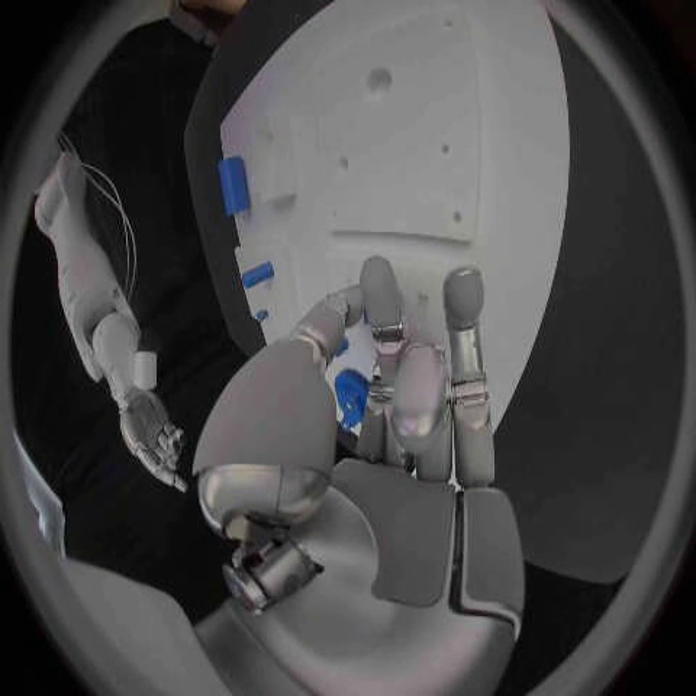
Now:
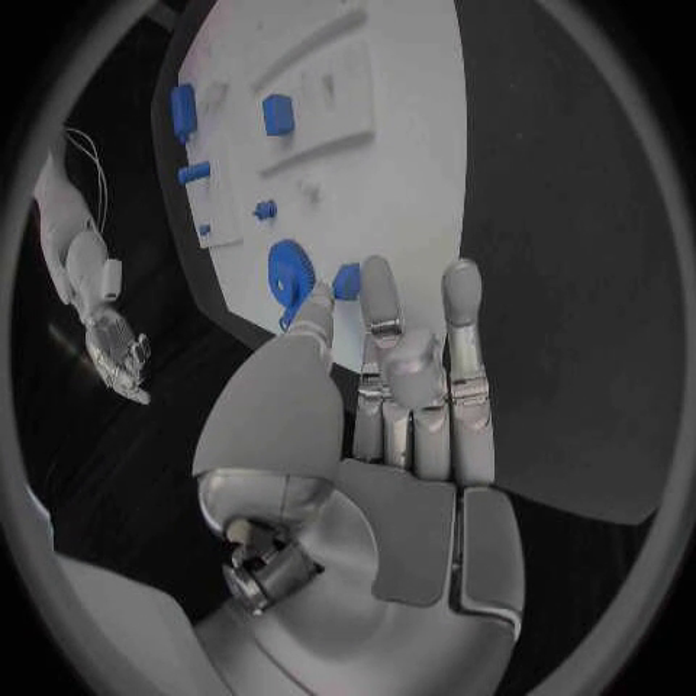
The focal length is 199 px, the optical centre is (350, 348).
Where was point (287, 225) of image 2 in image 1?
[359, 362]
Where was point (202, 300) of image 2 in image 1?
[239, 339]
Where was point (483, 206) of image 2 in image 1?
[517, 414]
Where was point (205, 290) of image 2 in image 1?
[245, 335]
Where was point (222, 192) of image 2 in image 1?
[286, 299]
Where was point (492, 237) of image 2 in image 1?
[517, 430]
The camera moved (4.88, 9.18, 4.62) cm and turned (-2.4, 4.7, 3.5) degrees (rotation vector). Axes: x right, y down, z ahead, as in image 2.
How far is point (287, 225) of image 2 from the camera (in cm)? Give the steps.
In image 1: (359, 362)
Lens distortion: too large to triangulate
Estimated depth ≈ 16.0 cm
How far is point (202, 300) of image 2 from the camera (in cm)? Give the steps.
In image 1: (239, 339)
Lens distortion: too large to triangulate
Estimated depth ≈ 49.7 cm
